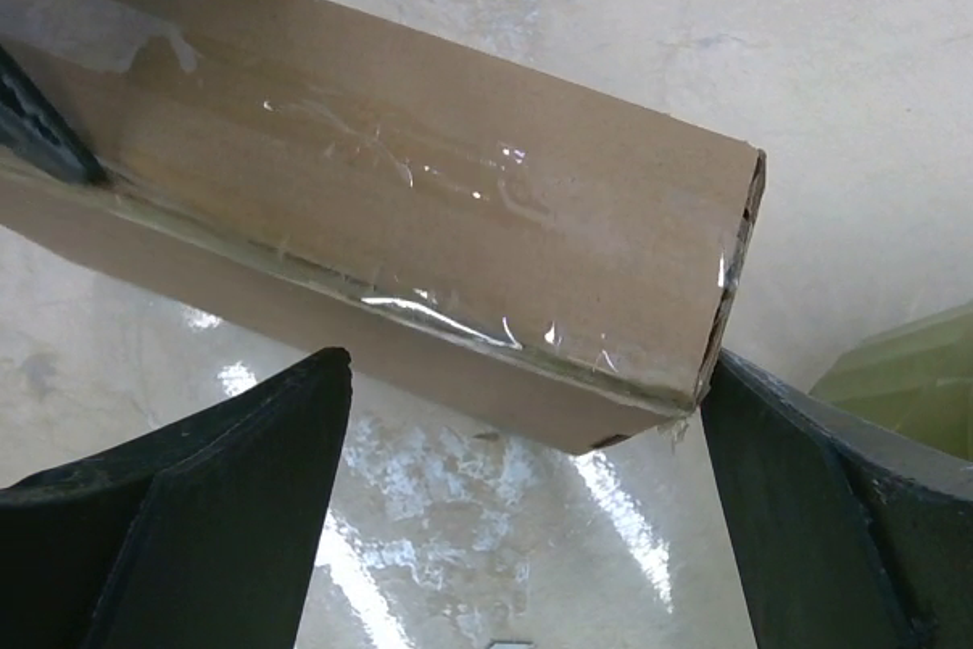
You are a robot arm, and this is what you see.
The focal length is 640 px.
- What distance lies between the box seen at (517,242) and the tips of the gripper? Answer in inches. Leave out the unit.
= 1.4
